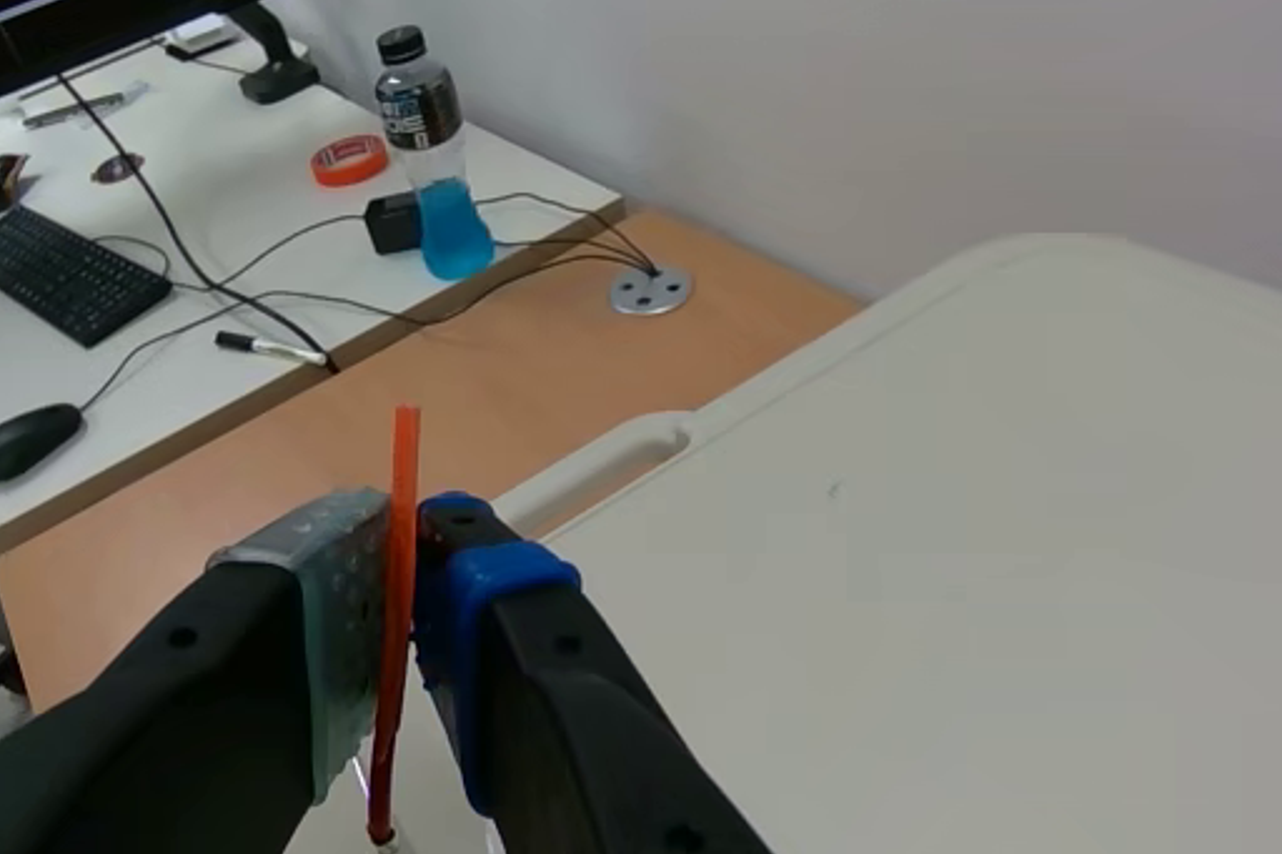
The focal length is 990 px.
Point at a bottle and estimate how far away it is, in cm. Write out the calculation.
Position in the image: (416, 93)
Endpoints: (401, 27), (461, 278)
Span in the image = sqrt((461 - 401)**2 + (278 - 27)**2) = 258 px
Real span ~ 22.6 cm
Depth = focal length * real span / span in the image = 990 * 22.6 / 258 = 86.7 cm
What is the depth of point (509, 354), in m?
0.852
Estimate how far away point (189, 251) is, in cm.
110.1
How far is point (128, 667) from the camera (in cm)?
8.4
